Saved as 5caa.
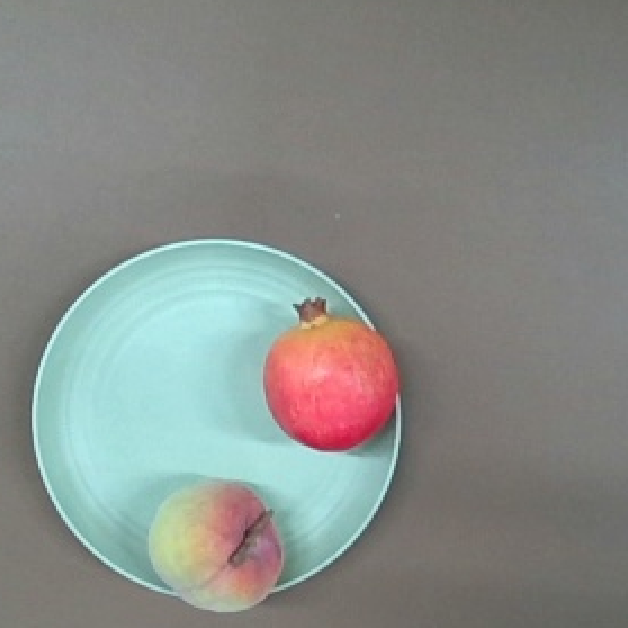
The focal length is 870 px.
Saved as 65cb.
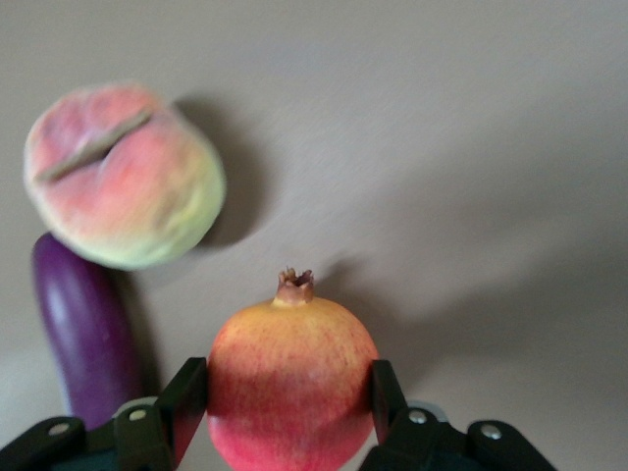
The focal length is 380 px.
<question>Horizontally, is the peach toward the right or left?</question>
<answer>left</answer>
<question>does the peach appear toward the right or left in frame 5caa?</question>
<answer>left</answer>
